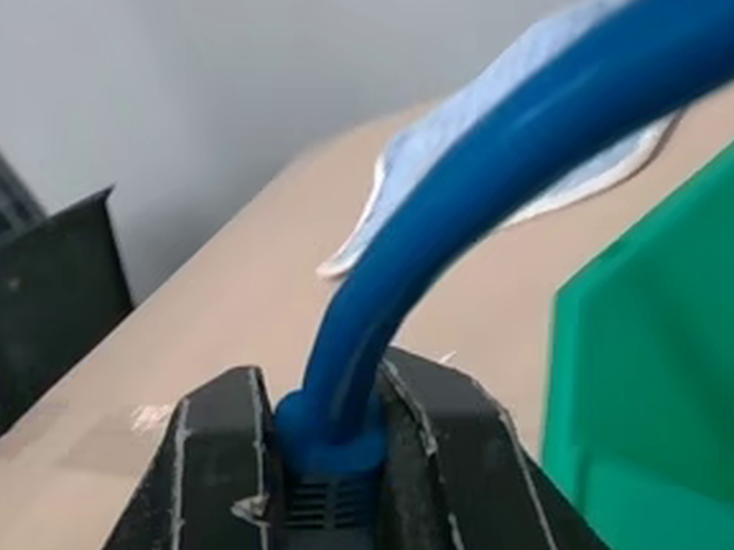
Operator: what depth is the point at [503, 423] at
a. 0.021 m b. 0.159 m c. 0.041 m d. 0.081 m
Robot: d
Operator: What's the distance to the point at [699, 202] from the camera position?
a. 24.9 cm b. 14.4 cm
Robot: a
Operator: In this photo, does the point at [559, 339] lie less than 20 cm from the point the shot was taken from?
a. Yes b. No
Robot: b
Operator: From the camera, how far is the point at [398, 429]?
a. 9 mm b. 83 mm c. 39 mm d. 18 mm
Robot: b
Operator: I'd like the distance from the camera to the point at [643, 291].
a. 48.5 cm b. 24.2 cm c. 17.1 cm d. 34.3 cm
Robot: b
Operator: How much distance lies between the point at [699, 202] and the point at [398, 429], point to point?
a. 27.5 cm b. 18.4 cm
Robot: b
